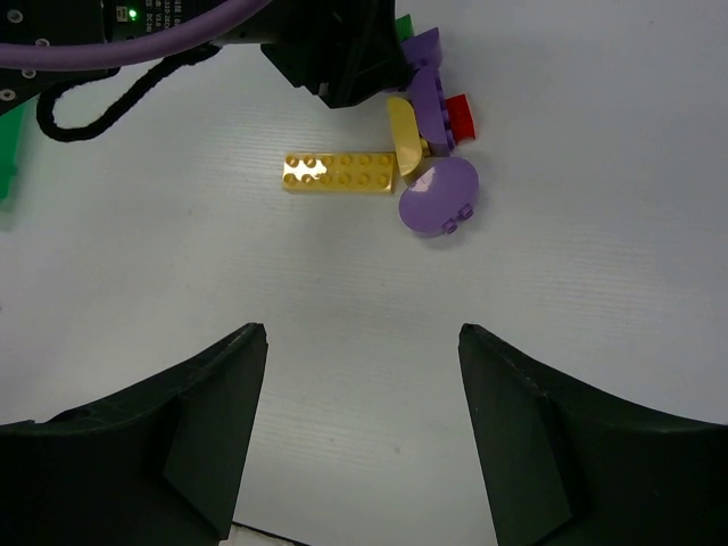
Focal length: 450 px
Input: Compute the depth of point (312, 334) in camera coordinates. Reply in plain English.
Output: 371mm from the camera.
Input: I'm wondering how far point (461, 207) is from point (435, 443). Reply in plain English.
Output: About 178mm, straight-line.
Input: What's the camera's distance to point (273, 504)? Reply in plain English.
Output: Roughly 371mm.
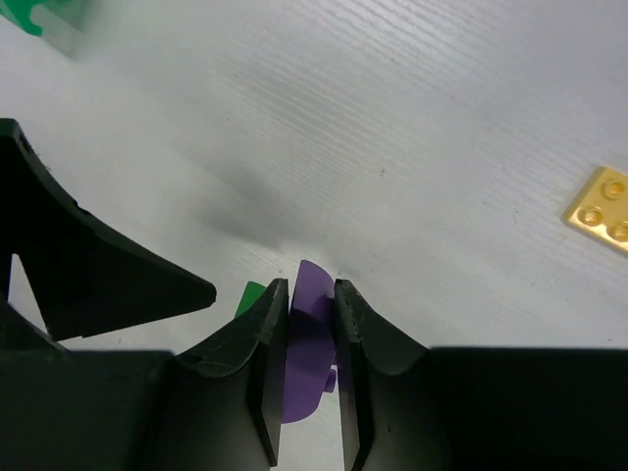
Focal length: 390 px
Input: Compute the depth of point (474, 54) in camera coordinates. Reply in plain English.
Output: 198mm from the camera.
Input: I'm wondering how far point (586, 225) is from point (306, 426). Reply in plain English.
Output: About 221mm, straight-line.
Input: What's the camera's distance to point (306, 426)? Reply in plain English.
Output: Roughly 280mm.
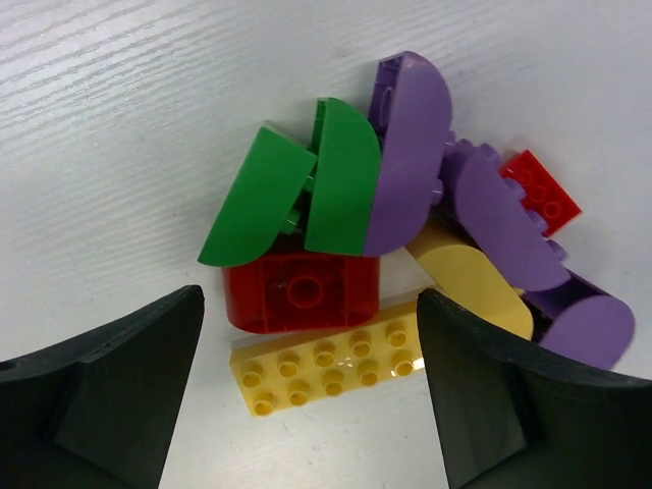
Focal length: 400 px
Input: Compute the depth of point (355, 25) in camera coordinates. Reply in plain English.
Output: 134mm from the camera.
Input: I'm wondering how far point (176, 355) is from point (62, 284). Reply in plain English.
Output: About 68mm, straight-line.
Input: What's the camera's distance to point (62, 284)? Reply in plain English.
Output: Roughly 156mm.
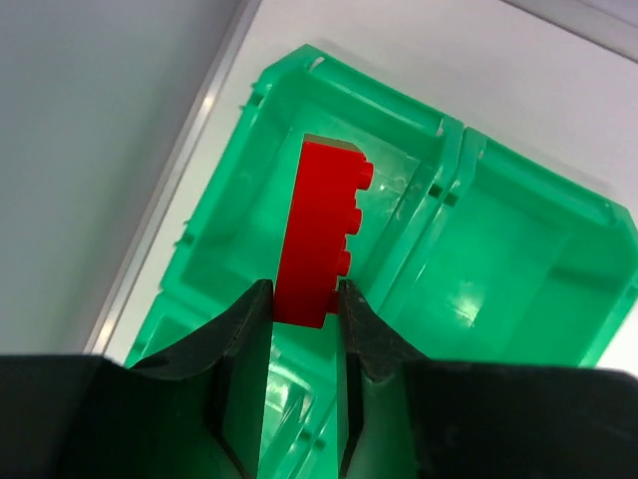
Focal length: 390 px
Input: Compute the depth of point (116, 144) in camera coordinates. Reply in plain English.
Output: 288mm from the camera.
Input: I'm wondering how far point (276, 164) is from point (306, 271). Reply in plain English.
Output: About 177mm, straight-line.
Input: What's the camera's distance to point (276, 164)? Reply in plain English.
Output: Roughly 292mm.
